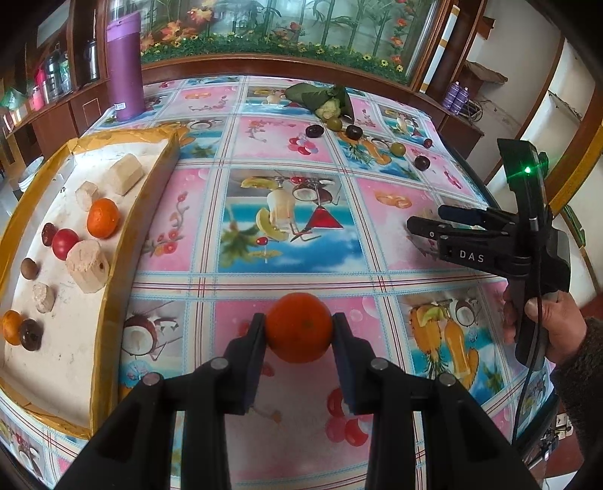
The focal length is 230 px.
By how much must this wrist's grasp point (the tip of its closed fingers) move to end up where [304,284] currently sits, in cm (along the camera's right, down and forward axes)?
(0.5, -1.6, 4.4)

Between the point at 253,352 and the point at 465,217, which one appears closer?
the point at 253,352

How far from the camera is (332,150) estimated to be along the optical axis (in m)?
0.288

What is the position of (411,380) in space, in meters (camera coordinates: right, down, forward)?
(0.042, 0.044, 0.070)

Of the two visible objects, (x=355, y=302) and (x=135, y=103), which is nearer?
(x=355, y=302)

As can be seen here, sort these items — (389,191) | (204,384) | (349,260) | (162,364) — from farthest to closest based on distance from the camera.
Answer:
(389,191)
(349,260)
(162,364)
(204,384)

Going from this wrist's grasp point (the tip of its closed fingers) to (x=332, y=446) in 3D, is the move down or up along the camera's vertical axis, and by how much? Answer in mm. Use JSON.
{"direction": "down", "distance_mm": 85}

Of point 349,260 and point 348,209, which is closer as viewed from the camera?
point 349,260

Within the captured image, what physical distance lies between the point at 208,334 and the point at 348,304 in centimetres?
10.4

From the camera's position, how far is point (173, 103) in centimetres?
32.4

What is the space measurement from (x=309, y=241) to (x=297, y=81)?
43.3cm

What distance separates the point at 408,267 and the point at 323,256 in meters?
0.086

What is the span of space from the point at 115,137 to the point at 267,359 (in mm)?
298

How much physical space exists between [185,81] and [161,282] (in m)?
0.494

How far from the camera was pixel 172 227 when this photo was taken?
180 millimetres

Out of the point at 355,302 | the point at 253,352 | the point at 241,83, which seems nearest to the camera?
the point at 253,352

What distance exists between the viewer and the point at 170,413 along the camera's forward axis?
6.0 cm

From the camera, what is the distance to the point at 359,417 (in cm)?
12.5

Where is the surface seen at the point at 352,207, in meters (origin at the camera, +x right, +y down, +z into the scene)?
(0.056, -0.055, 0.231)

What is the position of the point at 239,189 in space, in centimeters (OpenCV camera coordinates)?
(-5.8, -7.0, 21.6)

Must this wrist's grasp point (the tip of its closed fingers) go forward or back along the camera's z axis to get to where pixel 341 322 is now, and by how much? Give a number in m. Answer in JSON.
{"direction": "back", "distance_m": 0.023}

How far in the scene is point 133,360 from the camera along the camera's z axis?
0.117 meters

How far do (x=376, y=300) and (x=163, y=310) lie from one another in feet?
0.533

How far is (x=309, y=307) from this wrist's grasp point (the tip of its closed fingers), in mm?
28

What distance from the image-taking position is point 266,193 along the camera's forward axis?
0.219m

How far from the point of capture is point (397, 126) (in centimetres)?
41.2

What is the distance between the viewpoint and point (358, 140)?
0.327m
